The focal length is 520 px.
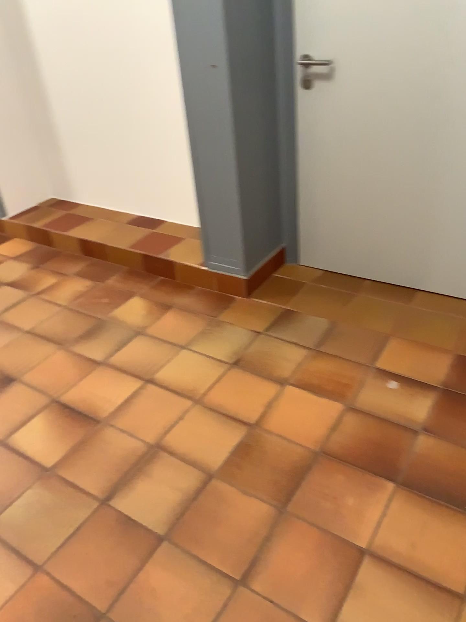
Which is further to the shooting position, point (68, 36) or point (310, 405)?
point (68, 36)

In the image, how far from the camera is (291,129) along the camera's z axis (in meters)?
2.39

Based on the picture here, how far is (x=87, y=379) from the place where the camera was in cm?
212

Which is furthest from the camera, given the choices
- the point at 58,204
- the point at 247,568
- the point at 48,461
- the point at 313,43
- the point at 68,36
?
the point at 58,204

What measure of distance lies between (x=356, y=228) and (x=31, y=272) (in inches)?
72.1

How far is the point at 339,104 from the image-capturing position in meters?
2.22

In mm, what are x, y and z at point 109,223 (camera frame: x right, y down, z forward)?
(-754, -495, 3176)

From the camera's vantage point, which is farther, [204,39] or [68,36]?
[68,36]

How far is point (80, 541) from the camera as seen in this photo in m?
1.49

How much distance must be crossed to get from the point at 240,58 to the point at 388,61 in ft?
1.94

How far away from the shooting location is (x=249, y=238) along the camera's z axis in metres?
2.53

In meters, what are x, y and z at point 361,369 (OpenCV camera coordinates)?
(0.51, 0.26, 2.03)

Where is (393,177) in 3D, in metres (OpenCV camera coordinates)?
(0.70, -0.55, 2.25)

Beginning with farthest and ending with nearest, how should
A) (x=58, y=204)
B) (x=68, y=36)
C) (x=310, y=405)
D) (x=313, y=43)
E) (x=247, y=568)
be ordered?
(x=58, y=204), (x=68, y=36), (x=313, y=43), (x=310, y=405), (x=247, y=568)

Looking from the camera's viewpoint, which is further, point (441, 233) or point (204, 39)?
point (441, 233)

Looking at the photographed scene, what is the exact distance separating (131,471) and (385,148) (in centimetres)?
165

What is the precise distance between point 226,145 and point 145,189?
1057mm

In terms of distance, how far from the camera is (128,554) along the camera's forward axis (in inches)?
57.0

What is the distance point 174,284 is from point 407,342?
1.20 metres

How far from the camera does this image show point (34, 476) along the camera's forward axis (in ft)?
5.60

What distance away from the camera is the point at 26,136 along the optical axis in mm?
3408

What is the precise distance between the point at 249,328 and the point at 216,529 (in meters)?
1.01

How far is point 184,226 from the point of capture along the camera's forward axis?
9.90 feet
